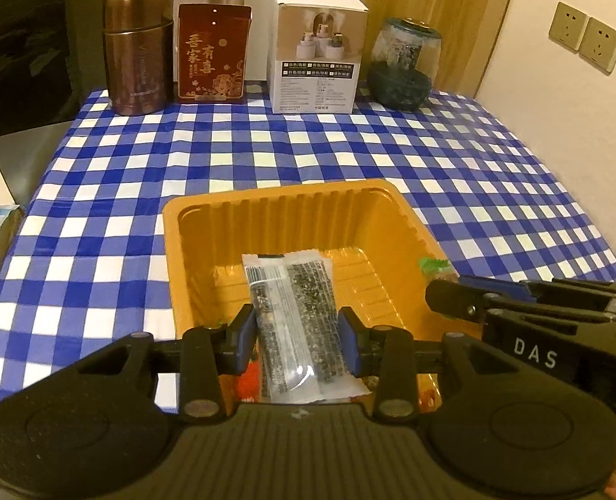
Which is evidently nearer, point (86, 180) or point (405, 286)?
point (405, 286)

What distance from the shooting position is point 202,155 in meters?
0.393

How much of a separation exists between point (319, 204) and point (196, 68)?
320 mm

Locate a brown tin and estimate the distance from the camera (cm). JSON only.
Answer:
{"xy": [139, 53], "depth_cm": 37.0}

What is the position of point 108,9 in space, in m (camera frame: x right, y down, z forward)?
(-0.277, -0.332, 0.308)

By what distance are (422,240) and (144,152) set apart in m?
0.345

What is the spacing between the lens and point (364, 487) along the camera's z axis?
0.042m

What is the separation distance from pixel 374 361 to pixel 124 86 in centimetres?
50.1

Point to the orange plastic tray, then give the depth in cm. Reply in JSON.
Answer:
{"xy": [281, 218], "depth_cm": 28.7}

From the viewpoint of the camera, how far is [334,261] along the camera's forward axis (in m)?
0.320

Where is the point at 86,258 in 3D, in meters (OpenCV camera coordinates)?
(-0.210, 0.011, 0.267)

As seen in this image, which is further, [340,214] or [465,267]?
[465,267]

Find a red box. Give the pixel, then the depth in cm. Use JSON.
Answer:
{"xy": [213, 55], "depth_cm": 41.8}

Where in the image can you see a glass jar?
(404, 64)

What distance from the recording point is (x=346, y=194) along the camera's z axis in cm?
29.8

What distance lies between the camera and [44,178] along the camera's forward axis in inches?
12.47

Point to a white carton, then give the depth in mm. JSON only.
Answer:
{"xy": [319, 51], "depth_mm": 420}

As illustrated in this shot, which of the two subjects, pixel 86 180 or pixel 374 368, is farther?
pixel 86 180

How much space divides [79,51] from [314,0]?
19.40 inches

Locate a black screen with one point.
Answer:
(23, 44)

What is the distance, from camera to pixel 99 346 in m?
0.220

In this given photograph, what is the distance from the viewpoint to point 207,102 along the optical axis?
0.478 meters

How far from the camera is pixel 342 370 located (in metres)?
0.140
